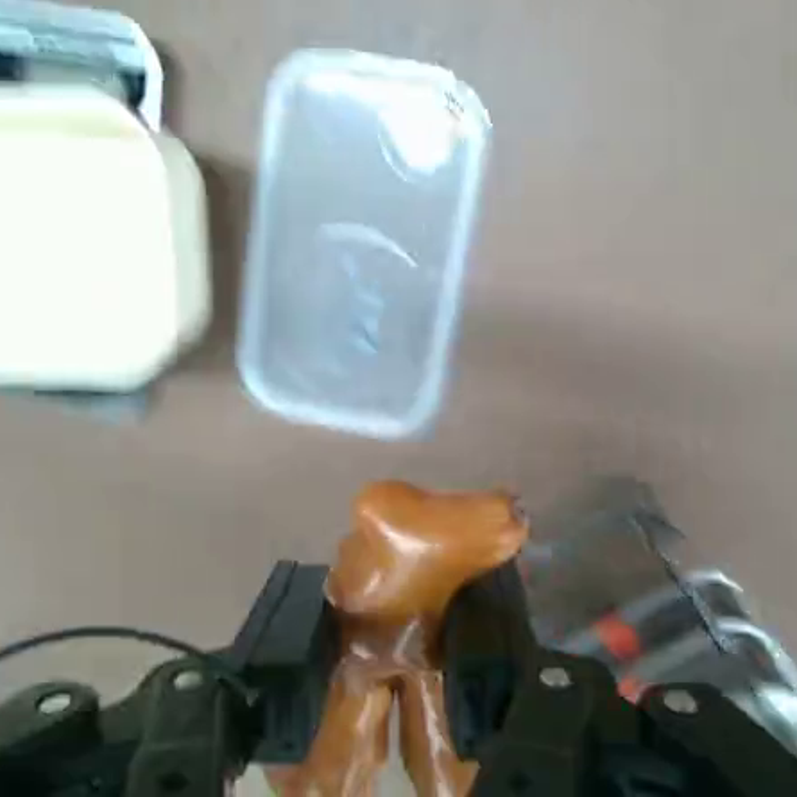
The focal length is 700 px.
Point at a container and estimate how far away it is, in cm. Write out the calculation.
Location: (373, 142)
Edge pixels: (326, 425), (387, 58)
Size in pixels = sqrt((387 - 326)^2 + (425 - 58)^2) = 372 px
Actual size: about 19.5 cm
Distance from the camera = focal length * actual size / size in pixels = 700 * 19.5 / 372 = 36.7 cm
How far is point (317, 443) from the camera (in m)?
0.396
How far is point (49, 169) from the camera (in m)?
0.276
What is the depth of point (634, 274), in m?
0.355
